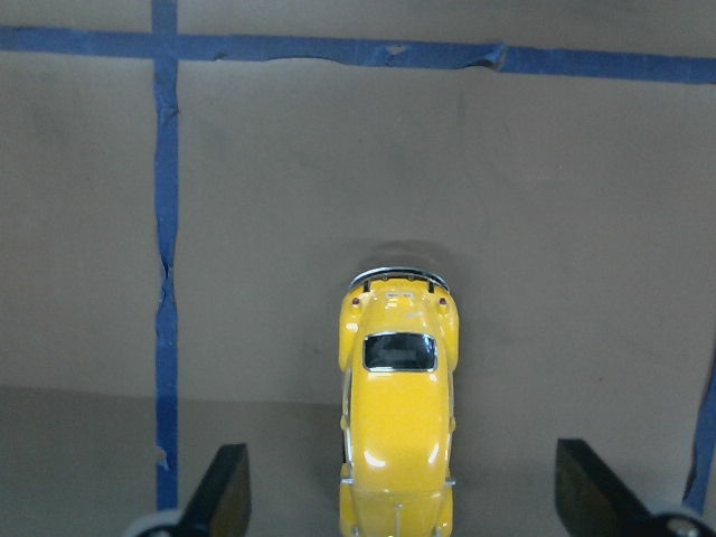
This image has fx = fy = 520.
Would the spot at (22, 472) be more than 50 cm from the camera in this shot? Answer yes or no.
no
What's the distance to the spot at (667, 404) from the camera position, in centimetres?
approx. 22.5 cm
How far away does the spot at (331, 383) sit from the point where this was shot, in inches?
approx. 8.9 in
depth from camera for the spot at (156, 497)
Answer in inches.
approx. 9.4 in
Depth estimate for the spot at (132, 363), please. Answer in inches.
approx. 9.0 in
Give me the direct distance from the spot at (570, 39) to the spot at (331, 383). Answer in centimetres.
approx. 17.0 cm
